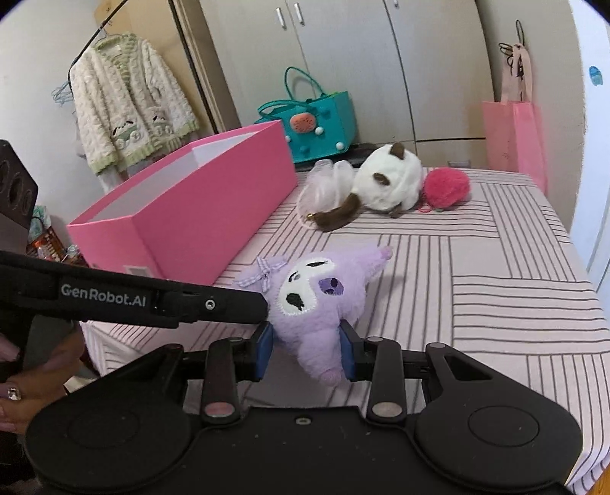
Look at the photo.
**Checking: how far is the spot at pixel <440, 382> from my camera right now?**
6.4 cm

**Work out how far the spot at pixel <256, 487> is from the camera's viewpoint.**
3.6 cm

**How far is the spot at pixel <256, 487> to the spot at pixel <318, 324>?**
10.4 cm

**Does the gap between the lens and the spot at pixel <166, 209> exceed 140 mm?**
Yes

